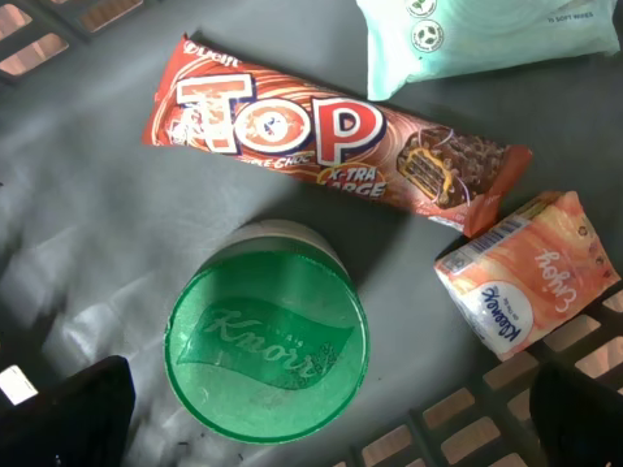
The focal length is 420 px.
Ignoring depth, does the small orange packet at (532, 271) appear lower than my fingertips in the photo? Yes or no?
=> No.
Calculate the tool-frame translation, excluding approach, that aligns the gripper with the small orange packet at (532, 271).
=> Right by 3.8 inches, down by 1.2 inches.
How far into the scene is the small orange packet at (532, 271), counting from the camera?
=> 7.8 inches.
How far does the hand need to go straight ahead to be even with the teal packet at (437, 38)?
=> 5.4 inches.
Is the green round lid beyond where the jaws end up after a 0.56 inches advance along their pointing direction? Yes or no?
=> Yes.
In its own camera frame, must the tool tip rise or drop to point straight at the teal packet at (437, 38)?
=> Up.
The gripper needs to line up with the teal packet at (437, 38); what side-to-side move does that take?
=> Right by 1.9 inches.
